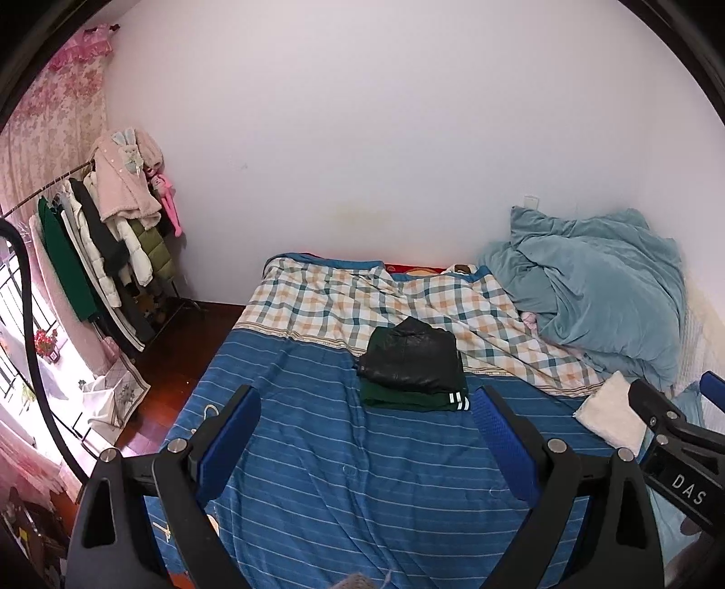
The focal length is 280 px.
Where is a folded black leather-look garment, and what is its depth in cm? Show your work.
Location: (415, 358)
Endpoints: (370, 349), (458, 360)
Span in the image = sqrt((458 - 370)**2 + (360 - 349)**2) = 89 px
True span ~ 30.2 cm
Depth = focal length * true span / span in the image = 280 * 30.2 / 89 = 95.0 cm
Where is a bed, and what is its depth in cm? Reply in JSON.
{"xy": [317, 476], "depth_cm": 71.4}
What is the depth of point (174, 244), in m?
1.828
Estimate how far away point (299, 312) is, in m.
1.349
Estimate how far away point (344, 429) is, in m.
0.839
